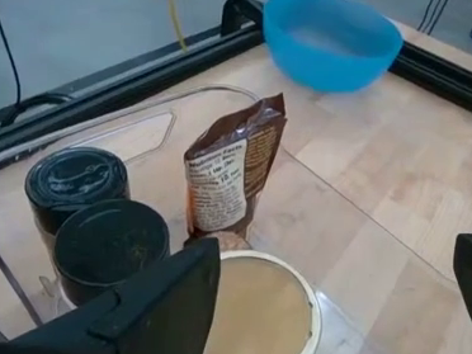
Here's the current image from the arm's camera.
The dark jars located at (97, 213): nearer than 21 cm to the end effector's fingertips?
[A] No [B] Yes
[B] Yes

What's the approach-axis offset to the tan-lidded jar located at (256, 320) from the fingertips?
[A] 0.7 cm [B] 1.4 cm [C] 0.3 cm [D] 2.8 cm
[D] 2.8 cm

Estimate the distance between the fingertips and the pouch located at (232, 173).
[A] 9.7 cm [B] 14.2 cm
[B] 14.2 cm

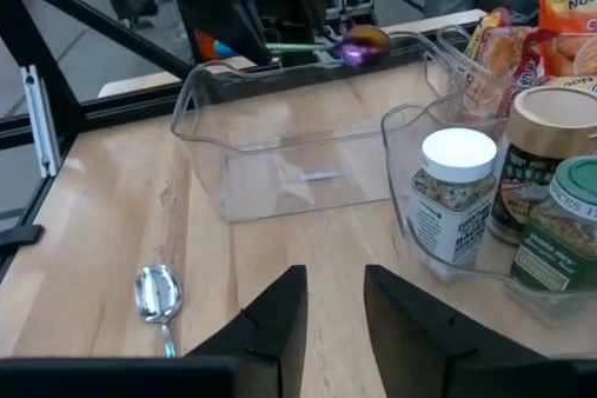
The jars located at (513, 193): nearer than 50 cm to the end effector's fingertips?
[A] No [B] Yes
[B] Yes

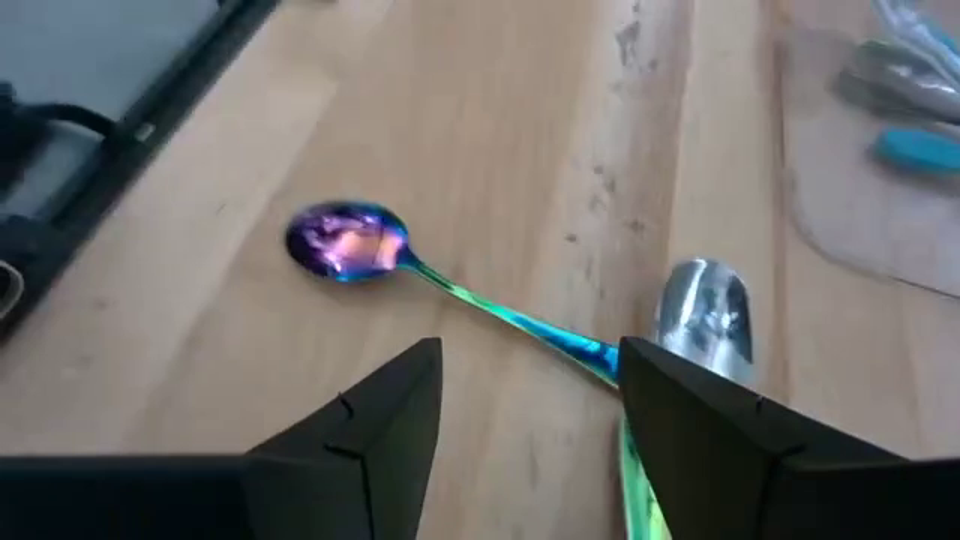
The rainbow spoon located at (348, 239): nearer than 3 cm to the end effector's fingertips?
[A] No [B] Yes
[A] No

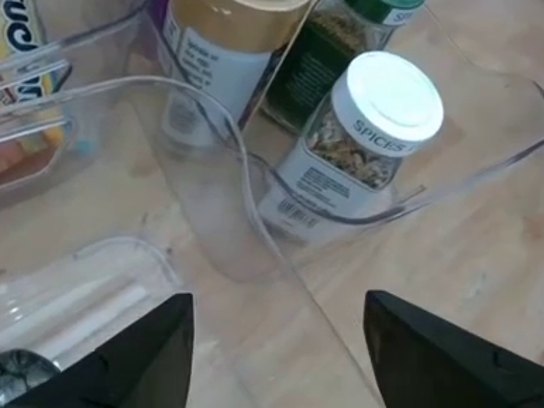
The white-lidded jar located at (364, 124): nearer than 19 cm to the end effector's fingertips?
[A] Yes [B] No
[A] Yes

